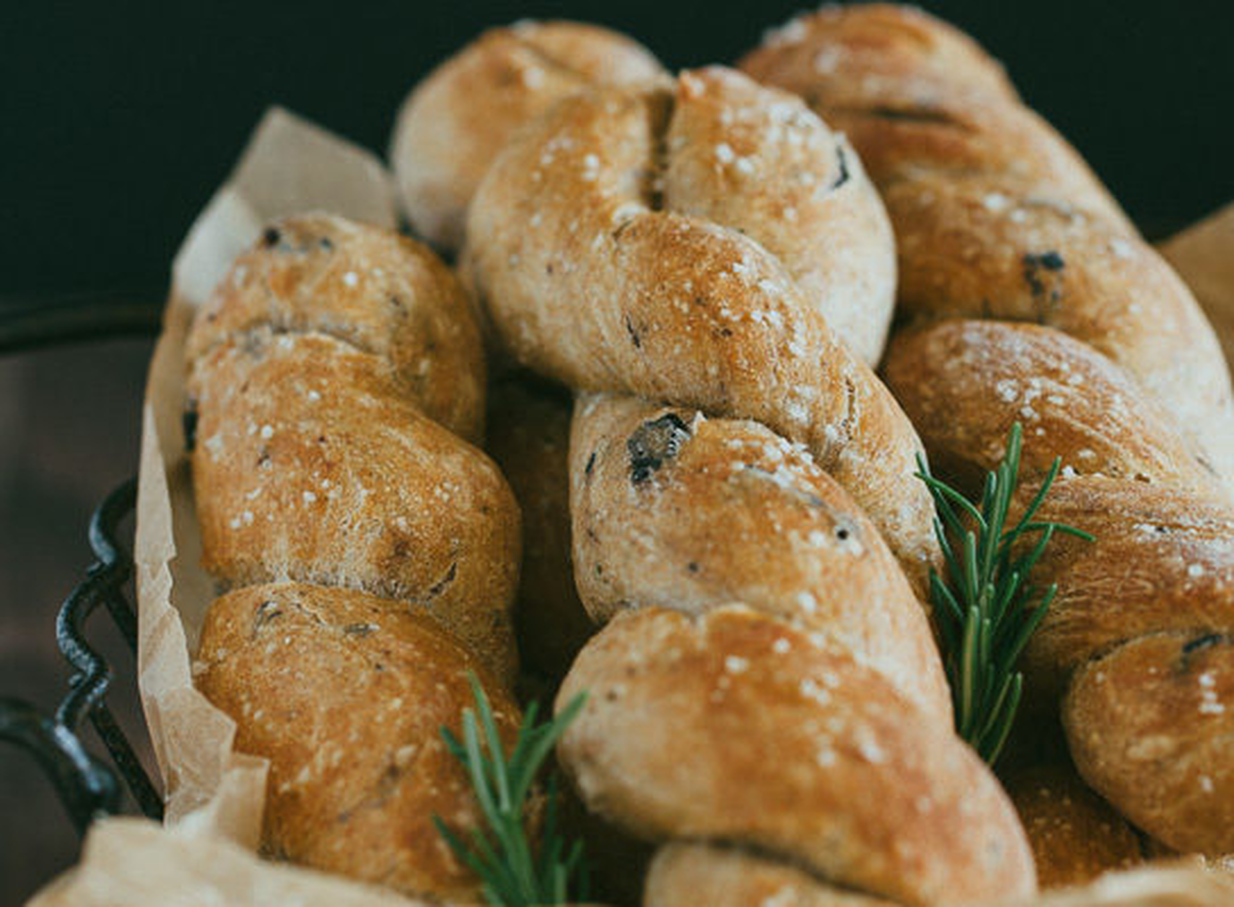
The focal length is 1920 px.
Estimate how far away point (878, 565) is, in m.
0.350
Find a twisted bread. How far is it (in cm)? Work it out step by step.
Location: (350, 543)
Edge pixels: (323, 216), (384, 883)
Apparent span = √((384 - 323)² + (883 - 216)²) = 670 px
True span ≈ 13.7 cm
Depth = focal length × true span / apparent span = 1920 × 13.7 / 670 = 39.3 cm
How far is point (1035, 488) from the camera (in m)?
0.386
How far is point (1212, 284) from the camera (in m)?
0.528
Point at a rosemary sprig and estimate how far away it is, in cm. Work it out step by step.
Location: (990, 595)
Edge pixels: (985, 758), (1017, 422)
Apparent span = √((1017 - 985)² + (758 - 422)²) = 338 px
True span ≈ 6.4 cm
Depth = focal length × true span / apparent span = 1920 × 6.4 / 338 = 36.4 cm
